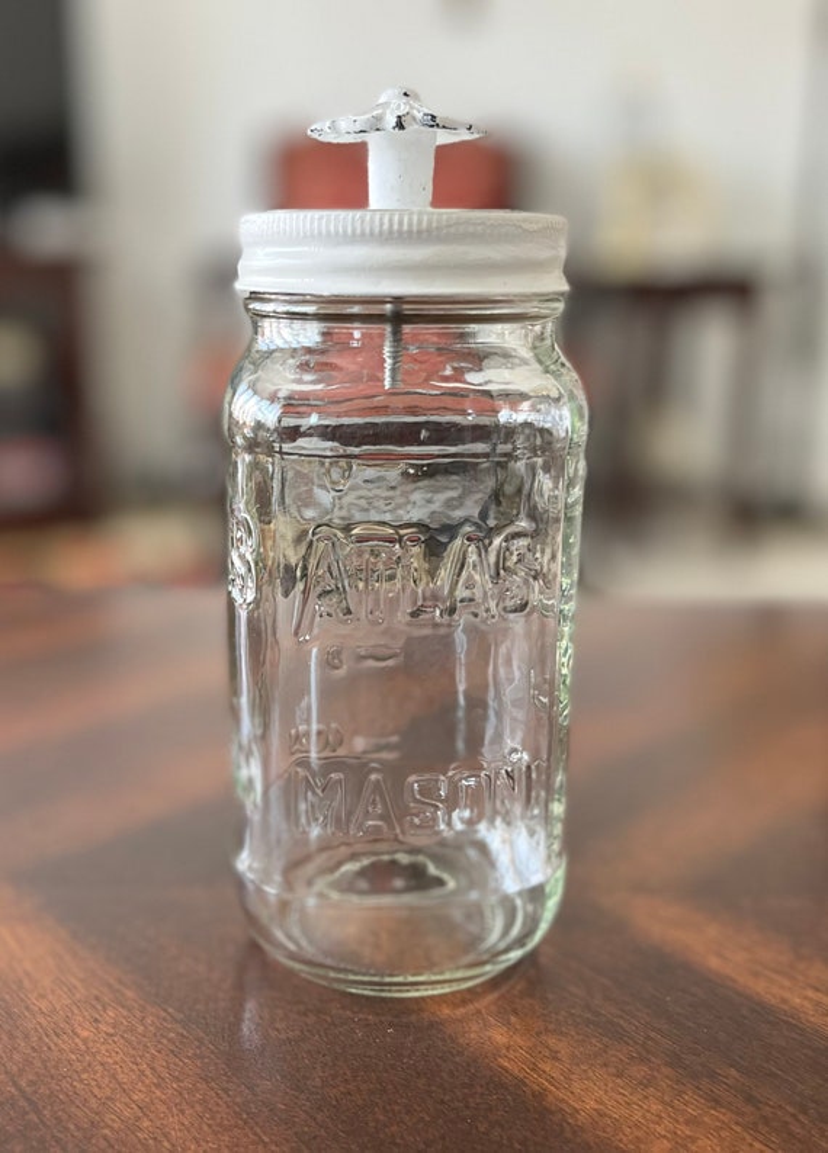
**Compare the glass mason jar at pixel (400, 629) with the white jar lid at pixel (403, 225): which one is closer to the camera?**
The white jar lid

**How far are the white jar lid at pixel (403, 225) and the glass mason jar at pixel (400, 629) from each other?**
110 mm

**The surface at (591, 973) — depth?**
422 mm

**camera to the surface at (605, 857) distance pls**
480 mm

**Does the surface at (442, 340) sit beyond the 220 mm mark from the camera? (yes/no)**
Yes

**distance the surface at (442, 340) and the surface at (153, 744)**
190 mm

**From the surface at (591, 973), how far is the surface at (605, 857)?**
61 mm

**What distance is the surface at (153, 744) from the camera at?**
550 mm

